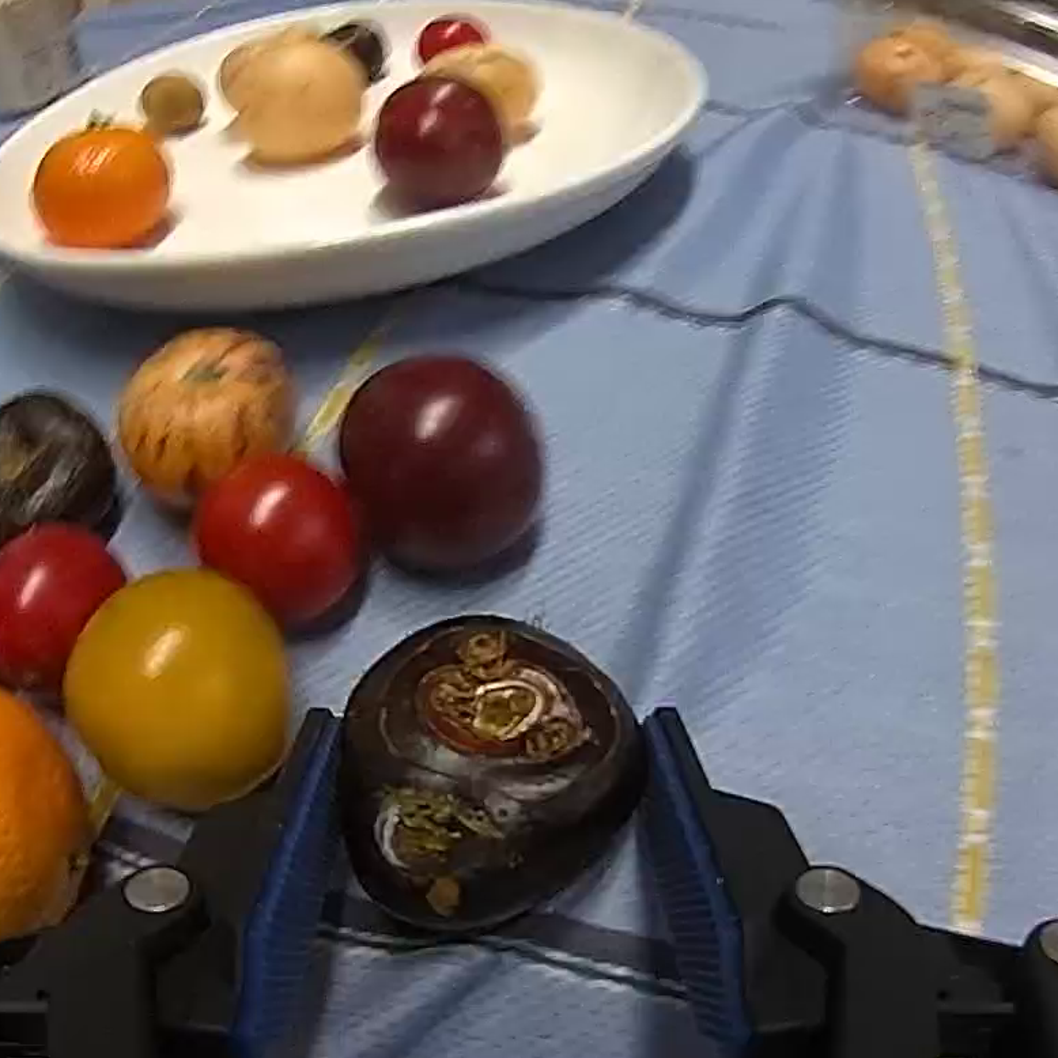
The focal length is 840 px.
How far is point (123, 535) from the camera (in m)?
0.171
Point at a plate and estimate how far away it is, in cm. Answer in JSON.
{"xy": [596, 87], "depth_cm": 28.7}
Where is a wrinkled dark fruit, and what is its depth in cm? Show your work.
Location: (490, 749)
Edges: (362, 885), (587, 660)
Size in pixels = sqrt((587 - 362)**2 + (885 - 660)**2) = 318 px
Physical size ~ 4.4 cm
Depth = focal length * physical size / size in pixels = 840 * 4.4 / 318 = 11.6 cm
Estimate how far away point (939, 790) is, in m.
0.124
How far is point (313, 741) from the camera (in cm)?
10.8
